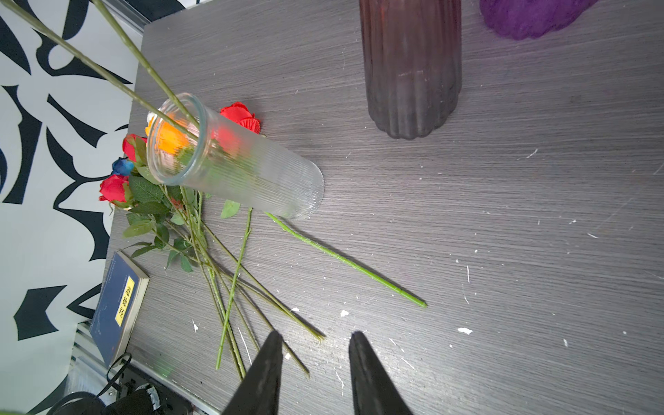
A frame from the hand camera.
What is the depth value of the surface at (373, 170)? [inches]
12.3

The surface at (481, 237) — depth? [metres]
0.255

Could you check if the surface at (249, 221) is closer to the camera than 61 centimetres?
Yes

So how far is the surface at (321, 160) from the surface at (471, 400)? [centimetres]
31.7

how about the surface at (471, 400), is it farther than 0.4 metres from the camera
No

